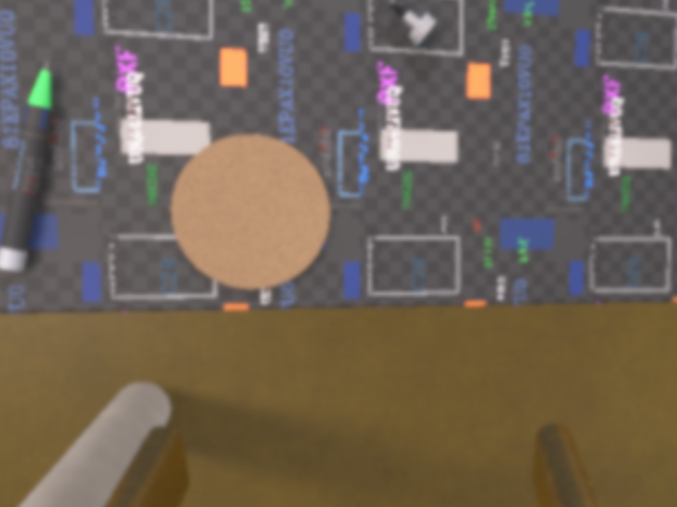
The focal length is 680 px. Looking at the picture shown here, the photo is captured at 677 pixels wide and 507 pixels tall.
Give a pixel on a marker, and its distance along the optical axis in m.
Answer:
[27,175], 0.412 m

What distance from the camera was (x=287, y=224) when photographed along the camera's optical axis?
0.437m

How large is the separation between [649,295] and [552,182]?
111 mm

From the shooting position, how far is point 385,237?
17.63 inches

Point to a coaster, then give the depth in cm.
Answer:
(251, 211), 43.5 cm

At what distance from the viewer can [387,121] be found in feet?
1.459

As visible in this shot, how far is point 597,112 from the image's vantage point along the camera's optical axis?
18.05 inches

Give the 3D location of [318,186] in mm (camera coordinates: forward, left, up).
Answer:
(438, 12, 42)

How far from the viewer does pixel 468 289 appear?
17.90 inches

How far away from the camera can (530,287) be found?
459 mm

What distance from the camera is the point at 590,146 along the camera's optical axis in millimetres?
459

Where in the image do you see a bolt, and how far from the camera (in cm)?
(412, 21), 43.0 cm

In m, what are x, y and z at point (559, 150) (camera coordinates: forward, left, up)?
(0.457, -0.153, 0.071)

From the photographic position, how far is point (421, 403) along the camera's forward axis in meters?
1.206
